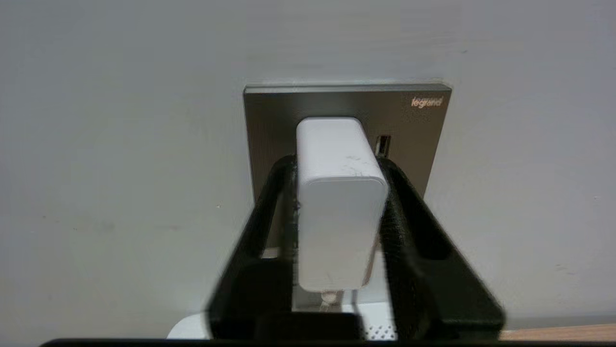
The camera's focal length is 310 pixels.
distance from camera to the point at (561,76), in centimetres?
14.2 centimetres.

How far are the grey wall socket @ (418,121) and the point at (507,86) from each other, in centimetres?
Looks like 4.5 centimetres.

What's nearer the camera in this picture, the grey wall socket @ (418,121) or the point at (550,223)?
Going with the grey wall socket @ (418,121).

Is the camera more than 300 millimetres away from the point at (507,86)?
No

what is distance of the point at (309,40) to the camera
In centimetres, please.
I'd say 12.7 centimetres.

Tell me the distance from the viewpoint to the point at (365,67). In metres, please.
0.134 metres or so.

